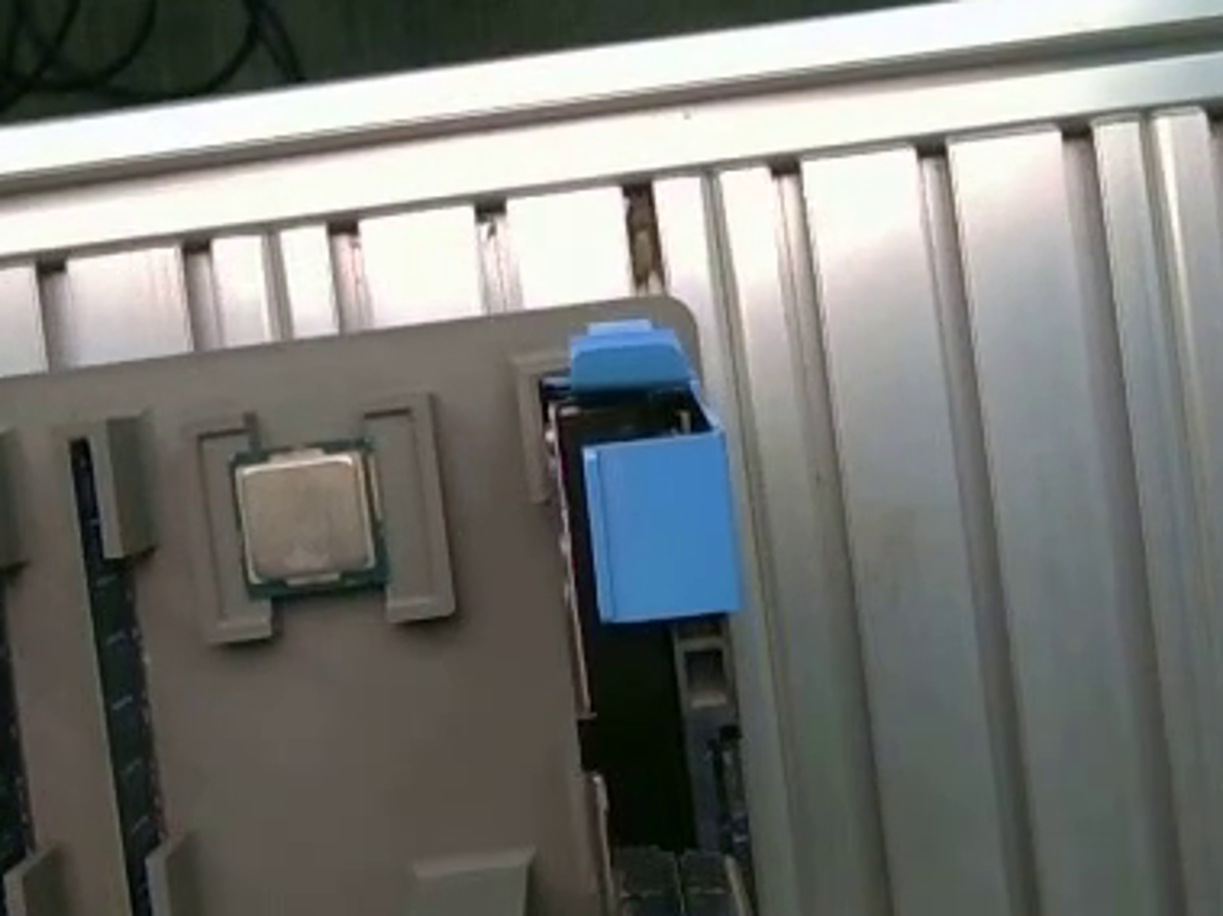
### Do you know how wide the processor chip at column 308, row 498 is? Reply in plain English.
3.5 cm

### Looking at this photo, what's the depth of the processor chip at column 308, row 498? Reply in plain English.
Approximately 32.4 cm.

